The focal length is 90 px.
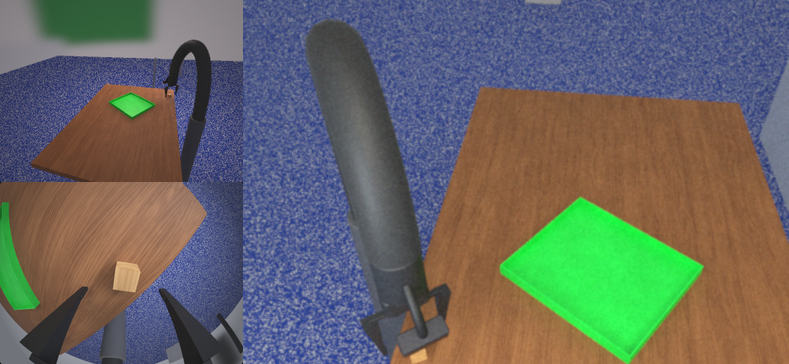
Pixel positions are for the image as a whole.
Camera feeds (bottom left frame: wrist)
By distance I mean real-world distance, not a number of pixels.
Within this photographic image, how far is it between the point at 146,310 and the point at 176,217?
3.871 ft

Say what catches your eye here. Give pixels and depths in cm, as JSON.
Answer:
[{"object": "block", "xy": [126, 277], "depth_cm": 8.6}]

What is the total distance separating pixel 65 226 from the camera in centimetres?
8.8

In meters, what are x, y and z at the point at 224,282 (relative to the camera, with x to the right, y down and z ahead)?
(1.830, 0.173, 0.933)

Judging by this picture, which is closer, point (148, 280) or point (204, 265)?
point (148, 280)

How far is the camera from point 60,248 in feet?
0.32

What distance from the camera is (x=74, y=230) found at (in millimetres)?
90

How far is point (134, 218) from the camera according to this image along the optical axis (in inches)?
3.35

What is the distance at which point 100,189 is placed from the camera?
7.1cm

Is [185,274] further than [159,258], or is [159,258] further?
[185,274]

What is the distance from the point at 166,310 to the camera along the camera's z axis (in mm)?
1109

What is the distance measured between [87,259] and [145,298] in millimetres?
1018

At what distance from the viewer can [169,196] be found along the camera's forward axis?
71mm

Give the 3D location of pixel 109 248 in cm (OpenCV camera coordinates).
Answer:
(-1.3, -2.6, 9.9)

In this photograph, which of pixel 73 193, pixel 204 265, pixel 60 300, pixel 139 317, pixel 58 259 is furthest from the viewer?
pixel 139 317

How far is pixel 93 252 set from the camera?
10.1 centimetres

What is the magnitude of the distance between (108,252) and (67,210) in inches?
2.92

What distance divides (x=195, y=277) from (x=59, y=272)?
50.25 inches
